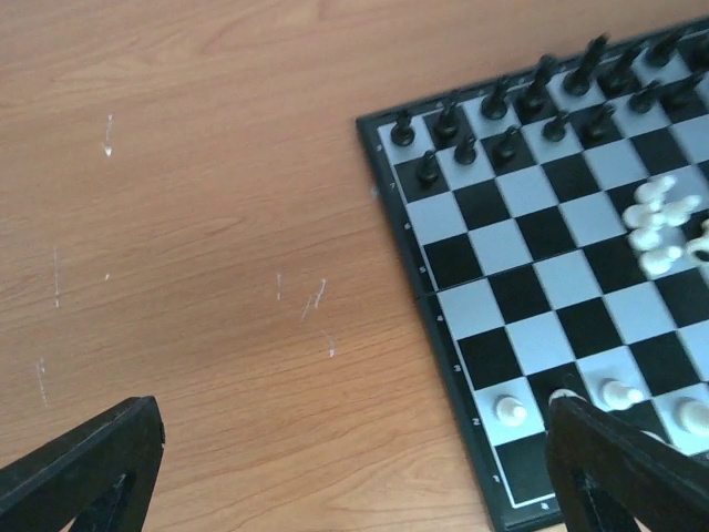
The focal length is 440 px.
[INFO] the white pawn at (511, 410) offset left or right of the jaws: right 9 cm
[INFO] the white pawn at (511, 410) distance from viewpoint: 25 cm
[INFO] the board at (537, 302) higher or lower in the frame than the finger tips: higher
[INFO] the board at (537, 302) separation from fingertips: 21 cm
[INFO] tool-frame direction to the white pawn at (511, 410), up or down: down
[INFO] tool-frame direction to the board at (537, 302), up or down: down
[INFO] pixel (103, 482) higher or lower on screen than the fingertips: lower
